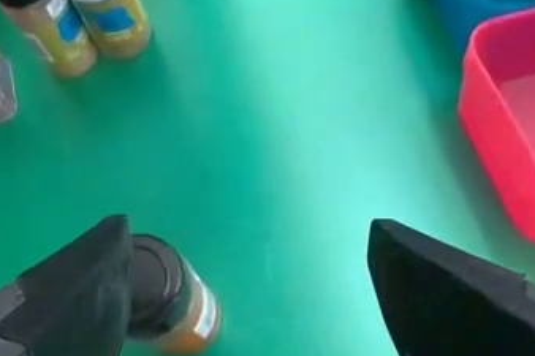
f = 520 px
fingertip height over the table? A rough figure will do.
22 cm
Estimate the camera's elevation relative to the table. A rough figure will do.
32 cm
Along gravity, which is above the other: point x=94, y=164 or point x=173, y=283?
point x=173, y=283
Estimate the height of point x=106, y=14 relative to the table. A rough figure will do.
5 cm
